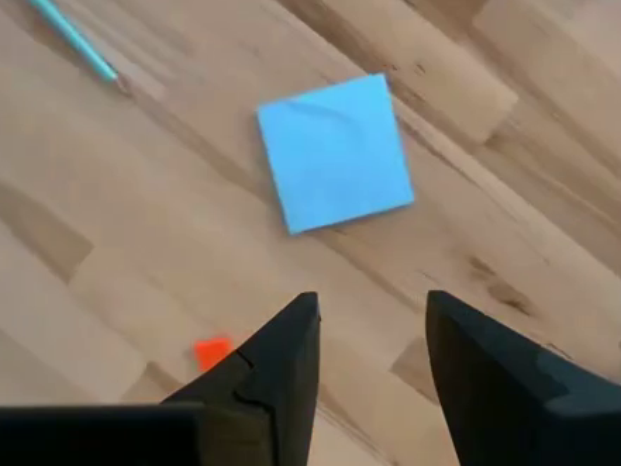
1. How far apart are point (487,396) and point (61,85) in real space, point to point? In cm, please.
Around 29.4 cm.
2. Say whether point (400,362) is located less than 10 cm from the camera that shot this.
no
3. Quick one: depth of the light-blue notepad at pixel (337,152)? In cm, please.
About 26.5 cm.
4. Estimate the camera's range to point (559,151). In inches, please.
10.3 in, roughly.
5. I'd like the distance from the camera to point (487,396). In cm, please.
Close to 7.1 cm.
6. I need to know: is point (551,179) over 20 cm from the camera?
yes
